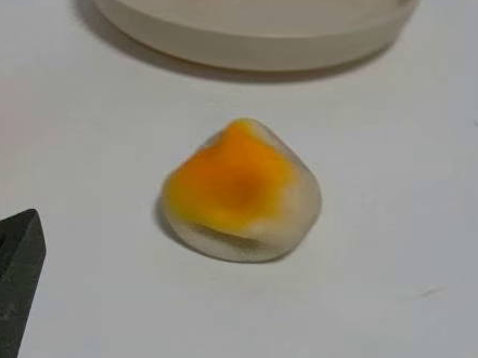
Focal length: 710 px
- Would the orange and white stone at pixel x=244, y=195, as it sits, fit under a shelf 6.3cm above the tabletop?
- yes
